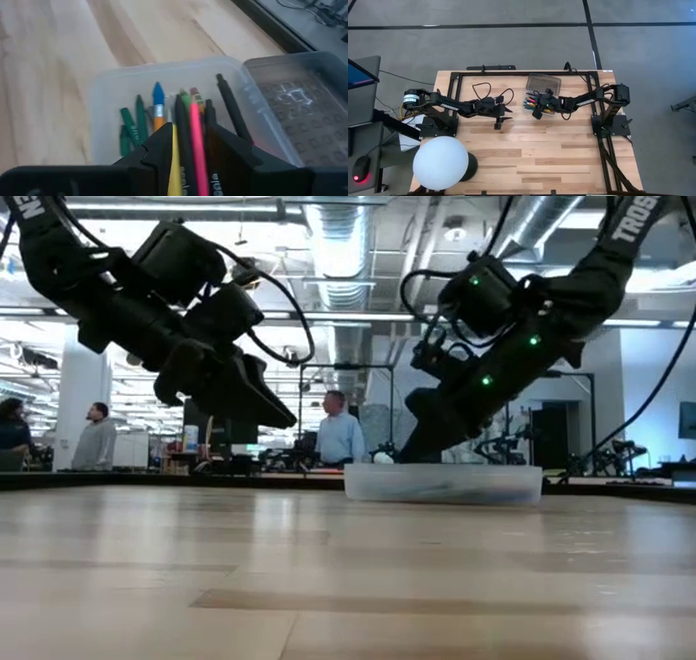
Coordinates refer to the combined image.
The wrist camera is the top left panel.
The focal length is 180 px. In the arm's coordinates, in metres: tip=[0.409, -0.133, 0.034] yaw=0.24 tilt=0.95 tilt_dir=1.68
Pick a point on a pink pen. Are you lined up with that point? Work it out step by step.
Pink pen: at (194, 135)
Where the gripper would land, going straight down: (183, 141)
Offset right in the picture ≈ 0.008 m
Offset up in the picture ≈ 0.004 m
Picture right, in the arm's axes = (cos(yaw), sin(yaw)) = (cos(0.24), sin(0.24)) = (0.971, 0.238)
Picture up, in the arm's axes = (-sin(yaw), cos(yaw)) = (-0.238, 0.971)
Move = offset right · picture right + offset up · picture up = 0.008 · (0.971, 0.238) + 0.004 · (-0.238, 0.971) = (0.007, 0.006) m
New position = tip + move = (0.409, -0.133) + (0.007, 0.006) = (0.416, -0.127) m
Distance to move = √(0.007² + 0.006²) = 0.009 m
Lined up (within 0.02 m)? 0.009 < 0.02, so yes
